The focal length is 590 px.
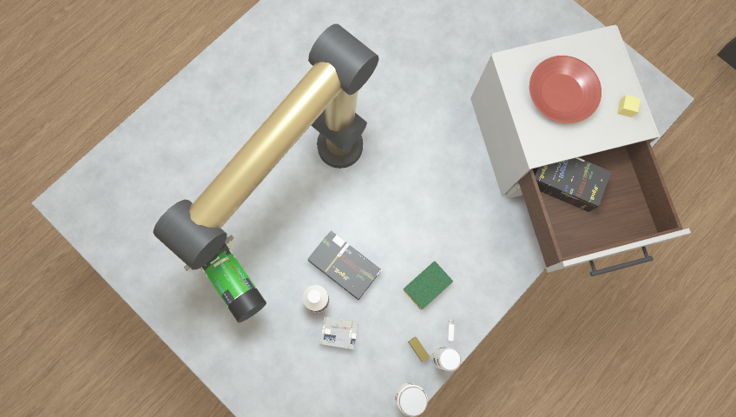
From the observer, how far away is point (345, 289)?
149.6 centimetres

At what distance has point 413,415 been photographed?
1335 millimetres

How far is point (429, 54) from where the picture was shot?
1.65 meters

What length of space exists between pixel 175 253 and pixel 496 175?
856 mm

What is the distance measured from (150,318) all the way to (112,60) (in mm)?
1565

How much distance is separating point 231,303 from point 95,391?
4.402ft

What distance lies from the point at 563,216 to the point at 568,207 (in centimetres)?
2.8

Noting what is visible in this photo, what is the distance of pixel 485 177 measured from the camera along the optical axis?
1575 mm

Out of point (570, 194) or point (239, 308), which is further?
point (570, 194)

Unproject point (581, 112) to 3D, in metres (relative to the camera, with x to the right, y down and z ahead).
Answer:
(0.487, -0.218, 1.339)

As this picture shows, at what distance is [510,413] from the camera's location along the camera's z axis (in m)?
2.30

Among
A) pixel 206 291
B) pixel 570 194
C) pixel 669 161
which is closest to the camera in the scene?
pixel 570 194

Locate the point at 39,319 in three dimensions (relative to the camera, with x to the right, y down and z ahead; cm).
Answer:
(-130.5, 44.0, 233.8)

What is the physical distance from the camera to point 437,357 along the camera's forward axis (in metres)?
1.36

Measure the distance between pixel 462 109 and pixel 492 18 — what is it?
293 millimetres

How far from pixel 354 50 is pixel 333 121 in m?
0.26

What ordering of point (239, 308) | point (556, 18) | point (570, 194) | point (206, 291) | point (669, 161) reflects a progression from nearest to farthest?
point (239, 308), point (570, 194), point (206, 291), point (556, 18), point (669, 161)

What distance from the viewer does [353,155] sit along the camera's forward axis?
154.3cm

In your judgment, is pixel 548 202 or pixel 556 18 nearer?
pixel 548 202

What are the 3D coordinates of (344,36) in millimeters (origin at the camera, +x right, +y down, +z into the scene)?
(-45, -323, 1103)

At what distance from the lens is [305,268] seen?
4.951ft

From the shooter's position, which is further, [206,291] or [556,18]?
[556,18]

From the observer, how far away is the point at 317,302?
1.38 meters
